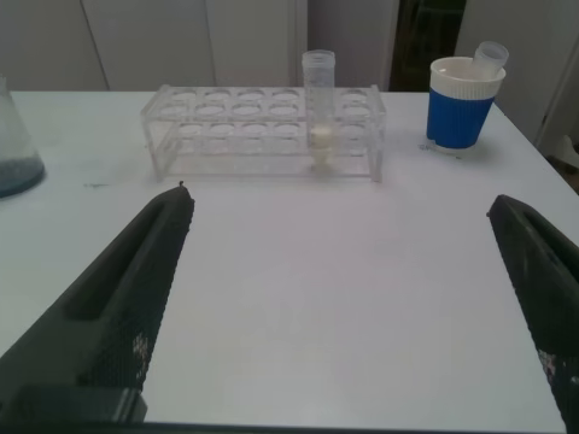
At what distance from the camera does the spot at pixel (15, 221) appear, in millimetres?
379
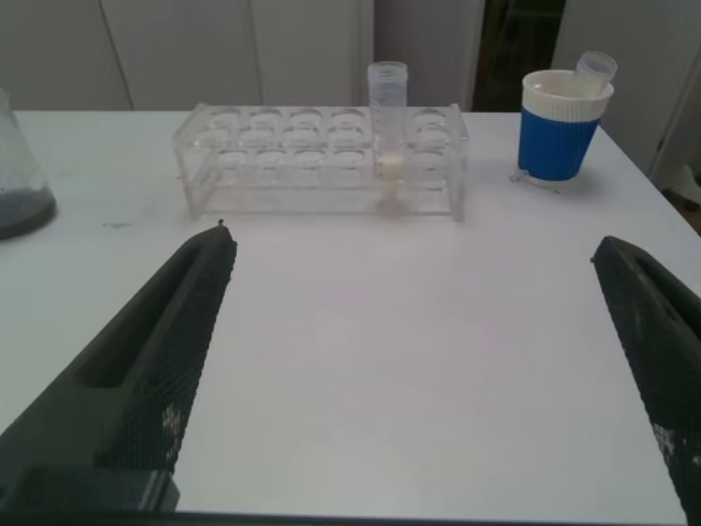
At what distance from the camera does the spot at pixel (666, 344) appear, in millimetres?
89
